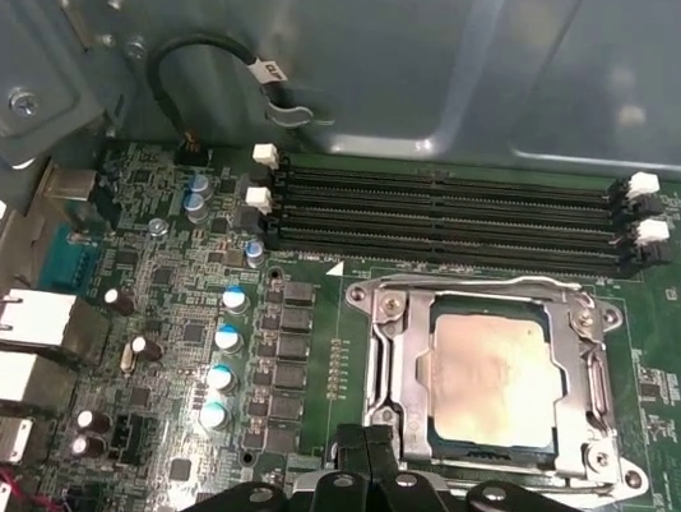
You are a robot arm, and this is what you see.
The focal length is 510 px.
(1) Depth reading at point (193, 303)? (in cm) Round it. Tell me briefly.
Solution: Point (193, 303) sits about 19 centimetres away.
(2) How far away does point (402, 503) sit from the point where this was shot? (in cm) Round it. Tell me briefly.
Solution: 10 centimetres.
(3) depth of point (256, 318)
(in cm) Round it. Tell me briefly.
Solution: I'd say 19 centimetres.
(4) Looking at this photo, would you say point (411, 281) is nearer to the camera than point (190, 24)?
Solution: No.
(5) Along the viewing direction, how far away is point (80, 118)? (in cm) Round it. Tell me briefly.
Solution: Looks like 16 centimetres.
(6) what depth is point (614, 267) at
(in cm) Round it. Tell me briefly.
Solution: It's about 19 centimetres away.
